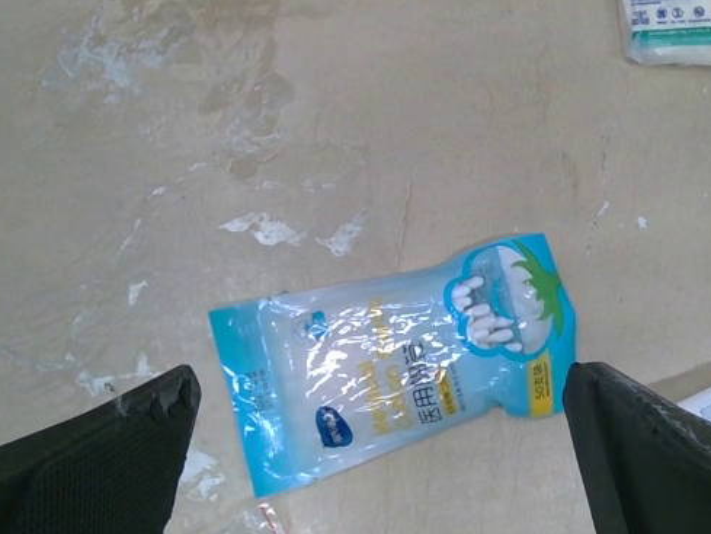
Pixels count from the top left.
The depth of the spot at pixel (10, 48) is 336 millimeters.
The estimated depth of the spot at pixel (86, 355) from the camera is 323 millimeters.
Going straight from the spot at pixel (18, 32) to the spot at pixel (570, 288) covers 310 millimeters.
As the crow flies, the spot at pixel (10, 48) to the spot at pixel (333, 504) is 281 millimeters.
